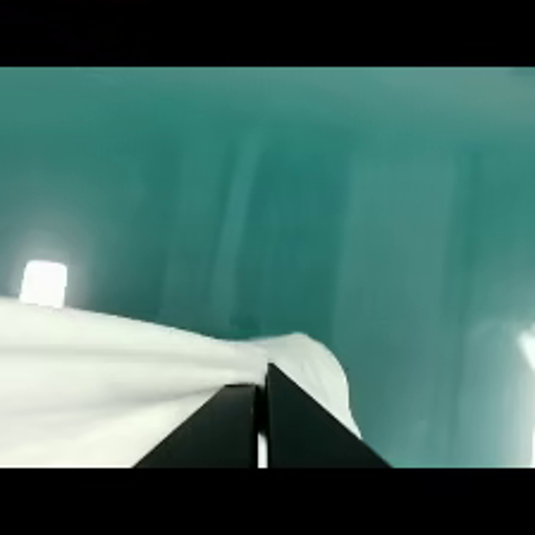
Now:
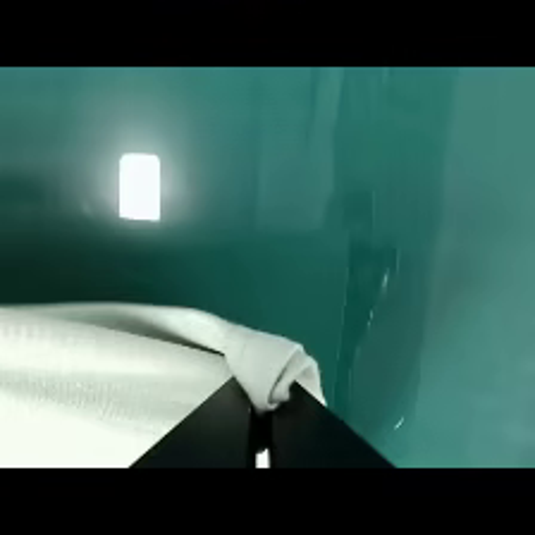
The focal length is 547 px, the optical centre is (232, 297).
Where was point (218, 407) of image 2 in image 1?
on the gripper
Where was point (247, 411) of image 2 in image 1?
on the gripper
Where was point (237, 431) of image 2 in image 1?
on the gripper
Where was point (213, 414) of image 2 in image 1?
on the gripper
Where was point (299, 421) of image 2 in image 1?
on the gripper
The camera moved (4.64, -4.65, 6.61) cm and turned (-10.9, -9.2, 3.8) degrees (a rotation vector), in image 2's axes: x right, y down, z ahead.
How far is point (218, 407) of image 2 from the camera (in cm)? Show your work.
Same point in image 1: it moves with the camera, so can't triangulate
Depth by eye ≈ 13.1 cm
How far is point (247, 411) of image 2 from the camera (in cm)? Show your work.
Same point in image 1: it moves with the camera, so can't triangulate
Depth by eye ≈ 13.1 cm
